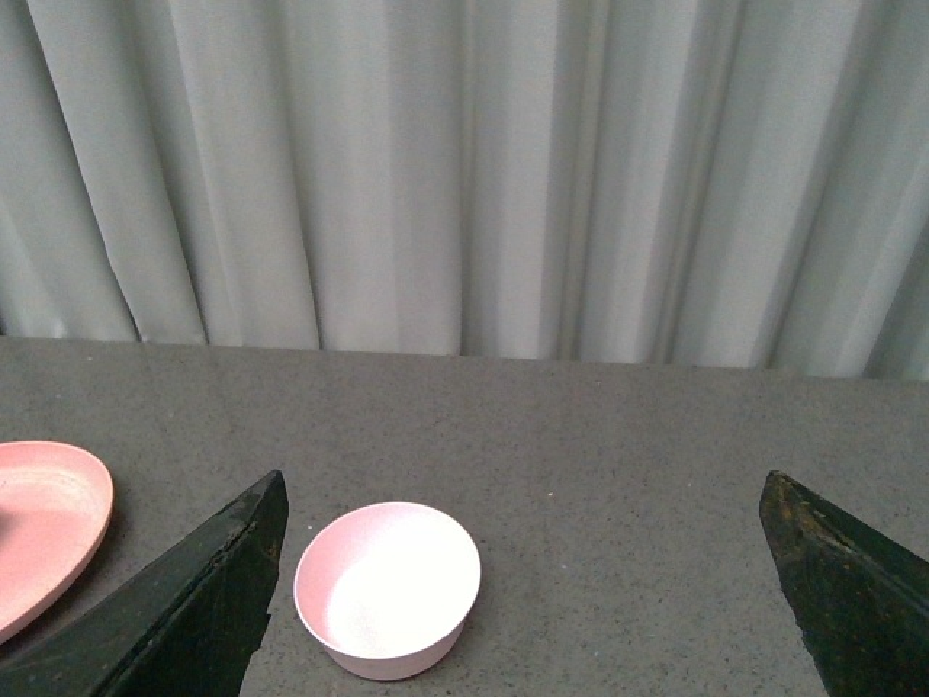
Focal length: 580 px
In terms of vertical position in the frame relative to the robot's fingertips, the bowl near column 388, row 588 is further down.
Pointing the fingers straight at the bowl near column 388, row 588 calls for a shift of 6.6 centimetres to the left and 29.2 centimetres down.
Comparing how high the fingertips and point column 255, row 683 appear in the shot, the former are higher.
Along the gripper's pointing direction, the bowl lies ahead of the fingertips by 20.6 centimetres.
